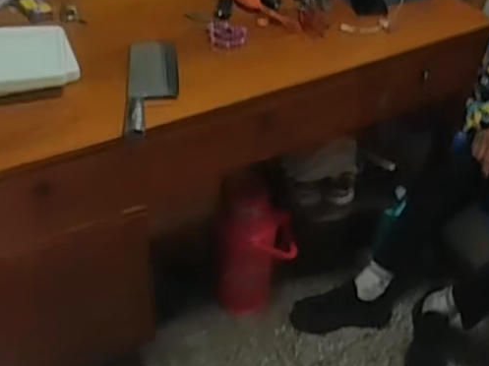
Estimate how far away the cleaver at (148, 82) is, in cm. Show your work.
Opposite edges: (146, 41), (140, 134)
Real span ≈ 16.9 cm
Span in pixels = sqrt((146 - 140)^2 + (134 - 41)^2) = 93 px
Focal length ≈ 650 px
Depth = focal length * real span / span in pixels = 650 * 16.9 / 93 = 118.1 cm
